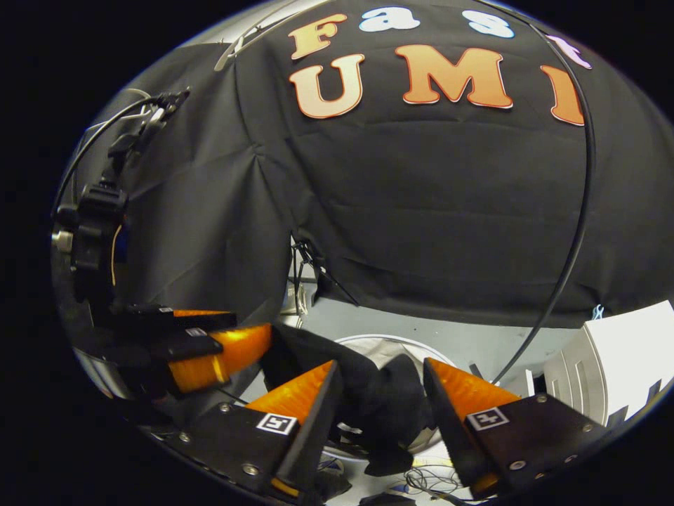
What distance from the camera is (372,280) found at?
3.451ft

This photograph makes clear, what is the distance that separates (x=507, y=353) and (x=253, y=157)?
5.205ft

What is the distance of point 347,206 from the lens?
850 millimetres

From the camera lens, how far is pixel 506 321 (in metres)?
0.833

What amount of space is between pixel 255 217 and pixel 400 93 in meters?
0.774

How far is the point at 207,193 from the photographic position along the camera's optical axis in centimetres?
75.0

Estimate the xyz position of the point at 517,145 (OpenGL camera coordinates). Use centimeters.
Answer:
(51.4, 38.2, -43.1)

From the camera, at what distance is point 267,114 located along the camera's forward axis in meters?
0.736

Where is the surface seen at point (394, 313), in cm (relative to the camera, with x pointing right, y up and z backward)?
(30.5, -37.4, -113.8)

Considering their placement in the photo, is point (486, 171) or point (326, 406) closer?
point (326, 406)

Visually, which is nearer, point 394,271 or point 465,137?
point 465,137

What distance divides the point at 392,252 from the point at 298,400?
834 millimetres

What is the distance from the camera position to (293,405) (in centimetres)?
8.6

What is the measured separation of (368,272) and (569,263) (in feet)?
2.847

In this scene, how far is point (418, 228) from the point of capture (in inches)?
30.30

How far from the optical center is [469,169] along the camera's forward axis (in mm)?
560

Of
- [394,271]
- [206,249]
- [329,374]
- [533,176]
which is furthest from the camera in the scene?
[394,271]

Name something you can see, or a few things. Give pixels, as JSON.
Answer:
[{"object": "pole", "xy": [583, 211]}]
